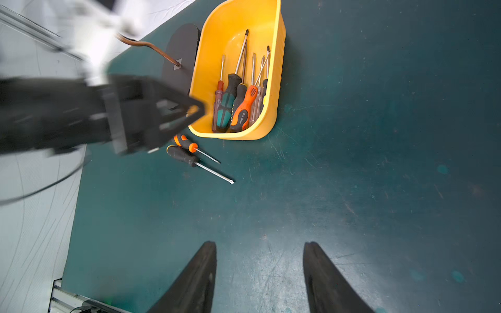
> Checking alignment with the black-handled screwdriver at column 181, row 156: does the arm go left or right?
My answer: left.
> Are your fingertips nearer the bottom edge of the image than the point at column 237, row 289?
No.
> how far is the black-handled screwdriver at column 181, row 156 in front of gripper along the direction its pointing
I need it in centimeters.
26.8 cm from the fingertips.
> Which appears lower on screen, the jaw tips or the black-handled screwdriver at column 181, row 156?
The jaw tips are lower in the picture.
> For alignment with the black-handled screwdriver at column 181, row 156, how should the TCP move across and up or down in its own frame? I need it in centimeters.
It's 15.3 cm to the left and 8.2 cm down.
